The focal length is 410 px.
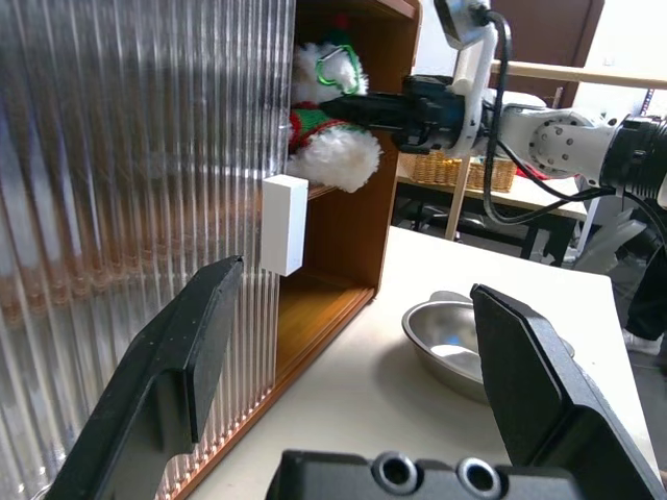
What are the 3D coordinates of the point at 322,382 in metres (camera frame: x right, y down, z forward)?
(-0.010, 0.115, 0.358)

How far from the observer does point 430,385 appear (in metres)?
0.368

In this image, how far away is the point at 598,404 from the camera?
0.067 meters

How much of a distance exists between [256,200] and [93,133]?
3.99 inches

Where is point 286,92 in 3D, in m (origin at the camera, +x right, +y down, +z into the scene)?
(-0.027, -0.089, 0.228)

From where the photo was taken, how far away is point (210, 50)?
17.2cm

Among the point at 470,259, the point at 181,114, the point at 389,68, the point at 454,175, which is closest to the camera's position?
the point at 181,114

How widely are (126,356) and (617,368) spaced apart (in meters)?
0.502

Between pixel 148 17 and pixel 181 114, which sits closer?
pixel 148 17

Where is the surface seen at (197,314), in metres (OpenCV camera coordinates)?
(-0.026, 0.012, 0.077)

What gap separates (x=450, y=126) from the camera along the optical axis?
0.337 m

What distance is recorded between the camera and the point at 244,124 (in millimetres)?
205

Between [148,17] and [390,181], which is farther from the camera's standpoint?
[390,181]

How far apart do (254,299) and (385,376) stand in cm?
17.4

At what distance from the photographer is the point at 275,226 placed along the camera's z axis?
237mm

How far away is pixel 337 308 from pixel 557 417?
0.372m

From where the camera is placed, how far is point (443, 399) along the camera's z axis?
35.4 centimetres

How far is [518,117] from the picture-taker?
347 millimetres

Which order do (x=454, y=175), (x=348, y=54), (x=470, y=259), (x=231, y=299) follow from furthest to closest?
(x=454, y=175) > (x=470, y=259) > (x=348, y=54) > (x=231, y=299)

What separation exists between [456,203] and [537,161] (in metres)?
0.673

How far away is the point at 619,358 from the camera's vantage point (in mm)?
445

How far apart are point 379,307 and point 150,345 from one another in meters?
0.428

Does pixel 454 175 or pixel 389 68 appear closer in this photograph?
pixel 389 68
